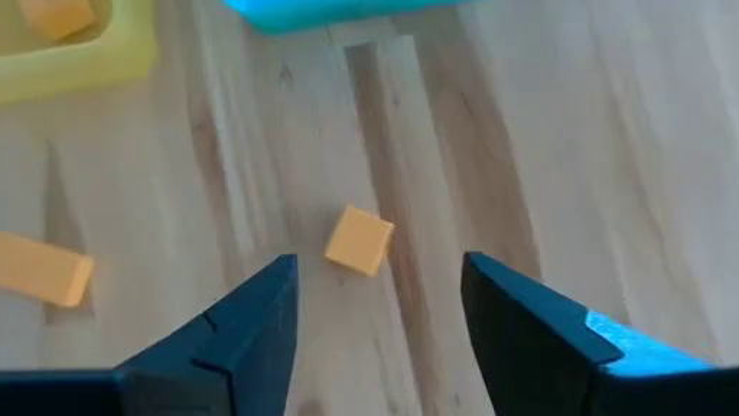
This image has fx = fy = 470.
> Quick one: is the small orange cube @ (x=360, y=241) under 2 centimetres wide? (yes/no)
No
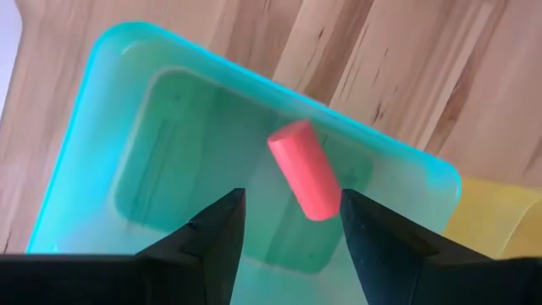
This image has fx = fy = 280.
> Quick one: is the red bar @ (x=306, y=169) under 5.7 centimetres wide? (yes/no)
Yes
